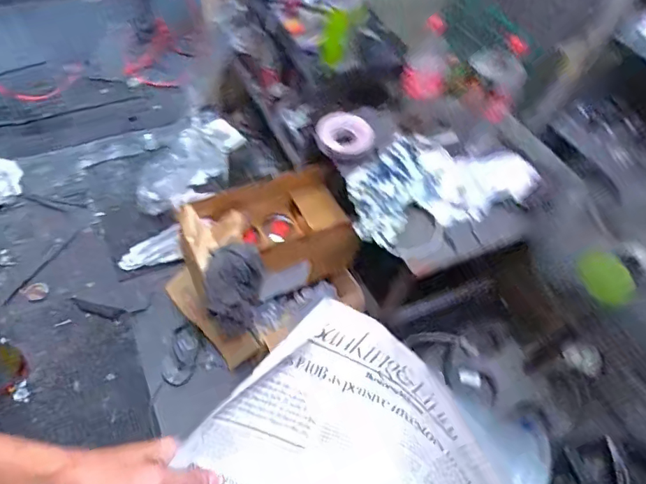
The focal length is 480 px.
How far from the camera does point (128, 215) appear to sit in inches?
65.09

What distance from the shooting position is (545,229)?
1.167 m

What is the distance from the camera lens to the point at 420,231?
1116 mm

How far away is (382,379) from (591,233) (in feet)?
2.695

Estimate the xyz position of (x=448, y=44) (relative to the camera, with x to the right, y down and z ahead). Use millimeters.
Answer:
(323, -510, 1272)

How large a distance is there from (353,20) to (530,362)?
105.6 centimetres

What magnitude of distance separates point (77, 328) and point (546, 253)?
131.9cm

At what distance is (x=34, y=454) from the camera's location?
37.4cm

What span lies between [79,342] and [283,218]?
28.53 inches

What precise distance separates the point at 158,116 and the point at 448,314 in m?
1.454

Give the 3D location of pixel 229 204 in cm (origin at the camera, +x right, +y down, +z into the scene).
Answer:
(-25.5, -10.1, 128.3)

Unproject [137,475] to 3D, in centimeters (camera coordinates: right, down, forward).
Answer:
(-15.6, 19.7, 39.1)

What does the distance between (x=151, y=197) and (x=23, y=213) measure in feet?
1.589

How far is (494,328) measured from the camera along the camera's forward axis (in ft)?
4.811

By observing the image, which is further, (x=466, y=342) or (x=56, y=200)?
(x=56, y=200)

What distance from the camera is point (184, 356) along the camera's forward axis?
1.375m

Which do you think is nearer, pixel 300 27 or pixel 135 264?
pixel 300 27

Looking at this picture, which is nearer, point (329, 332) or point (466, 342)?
point (329, 332)

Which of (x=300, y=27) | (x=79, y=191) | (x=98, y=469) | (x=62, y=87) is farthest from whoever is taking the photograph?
(x=62, y=87)

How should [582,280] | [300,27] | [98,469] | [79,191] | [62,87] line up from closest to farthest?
[98,469] < [582,280] < [300,27] < [79,191] < [62,87]

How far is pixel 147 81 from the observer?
2073mm

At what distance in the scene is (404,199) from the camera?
3.768 feet

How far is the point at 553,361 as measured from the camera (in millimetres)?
1357
